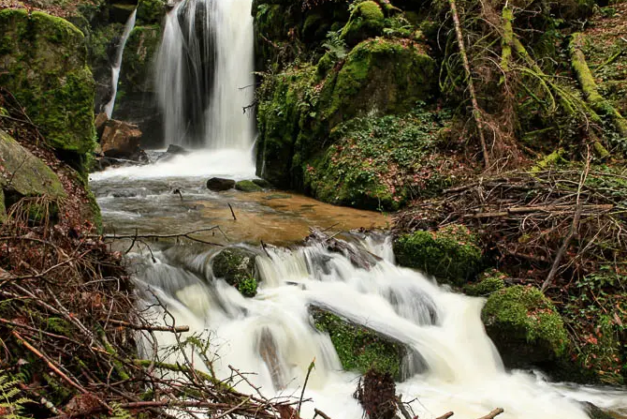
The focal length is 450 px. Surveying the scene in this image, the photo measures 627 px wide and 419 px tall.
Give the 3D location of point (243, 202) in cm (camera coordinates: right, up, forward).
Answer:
(-158, 15, 996)

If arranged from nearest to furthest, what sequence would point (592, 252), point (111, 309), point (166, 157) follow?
point (111, 309), point (592, 252), point (166, 157)

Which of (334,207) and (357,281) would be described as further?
(334,207)

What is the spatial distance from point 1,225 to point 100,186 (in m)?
8.75

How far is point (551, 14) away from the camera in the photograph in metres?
12.1

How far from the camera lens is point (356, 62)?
33.9 ft

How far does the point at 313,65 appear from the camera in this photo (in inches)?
481

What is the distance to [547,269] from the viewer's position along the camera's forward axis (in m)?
6.38

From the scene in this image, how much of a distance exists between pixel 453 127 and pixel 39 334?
9005 millimetres

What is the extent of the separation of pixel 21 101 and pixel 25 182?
1916mm

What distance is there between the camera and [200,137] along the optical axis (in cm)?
1726

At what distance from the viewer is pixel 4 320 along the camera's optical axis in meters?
1.97

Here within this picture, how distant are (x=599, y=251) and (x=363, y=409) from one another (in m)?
4.39

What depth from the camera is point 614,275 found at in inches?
237

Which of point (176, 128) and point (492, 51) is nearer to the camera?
point (492, 51)

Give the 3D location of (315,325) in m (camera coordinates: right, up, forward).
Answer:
(0.02, -1.38, 5.30)

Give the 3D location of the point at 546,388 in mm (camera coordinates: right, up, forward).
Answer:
(2663, -2044, 5214)

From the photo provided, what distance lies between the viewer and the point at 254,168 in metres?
14.8

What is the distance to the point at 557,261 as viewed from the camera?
618 centimetres

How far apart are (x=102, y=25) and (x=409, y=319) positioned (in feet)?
63.0

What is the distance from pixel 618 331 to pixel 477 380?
1.87 m

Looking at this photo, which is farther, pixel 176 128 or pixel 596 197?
pixel 176 128

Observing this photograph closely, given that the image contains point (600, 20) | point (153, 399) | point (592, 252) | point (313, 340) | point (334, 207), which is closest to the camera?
point (153, 399)
